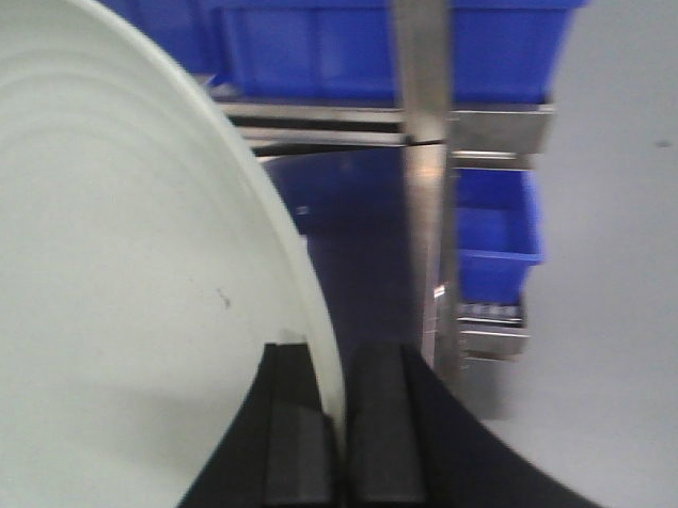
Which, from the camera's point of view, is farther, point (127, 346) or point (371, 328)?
point (371, 328)

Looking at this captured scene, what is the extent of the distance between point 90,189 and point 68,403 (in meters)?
0.067

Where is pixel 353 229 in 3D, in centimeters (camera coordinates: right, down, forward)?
(1.7, -2.8, 61.3)

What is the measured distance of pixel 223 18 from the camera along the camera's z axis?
2.286ft

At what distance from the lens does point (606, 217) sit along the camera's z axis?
1.552m

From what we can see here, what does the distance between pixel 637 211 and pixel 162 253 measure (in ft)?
5.488

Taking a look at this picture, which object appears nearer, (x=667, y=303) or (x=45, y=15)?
(x=45, y=15)

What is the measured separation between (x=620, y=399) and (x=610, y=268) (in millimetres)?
380

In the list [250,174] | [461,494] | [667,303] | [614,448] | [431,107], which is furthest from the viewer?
[667,303]

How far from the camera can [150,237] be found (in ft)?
0.464

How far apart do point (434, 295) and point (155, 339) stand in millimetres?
404

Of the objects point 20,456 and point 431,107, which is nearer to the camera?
point 20,456

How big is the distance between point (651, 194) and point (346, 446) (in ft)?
5.762

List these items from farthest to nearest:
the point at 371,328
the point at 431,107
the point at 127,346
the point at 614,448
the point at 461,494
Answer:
the point at 614,448, the point at 431,107, the point at 371,328, the point at 127,346, the point at 461,494

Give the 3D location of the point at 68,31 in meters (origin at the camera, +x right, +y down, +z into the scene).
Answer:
(-0.065, -0.054, 0.126)

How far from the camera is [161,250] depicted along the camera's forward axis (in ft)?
0.462

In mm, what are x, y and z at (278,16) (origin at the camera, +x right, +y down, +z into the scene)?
(-78, -307, 674)

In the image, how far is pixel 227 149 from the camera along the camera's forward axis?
109 millimetres

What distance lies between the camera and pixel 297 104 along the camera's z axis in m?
0.743

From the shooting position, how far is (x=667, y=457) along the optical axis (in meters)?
1.104

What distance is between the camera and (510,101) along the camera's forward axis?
0.715 m

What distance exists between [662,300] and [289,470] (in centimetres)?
150.3

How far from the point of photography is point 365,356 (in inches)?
4.16
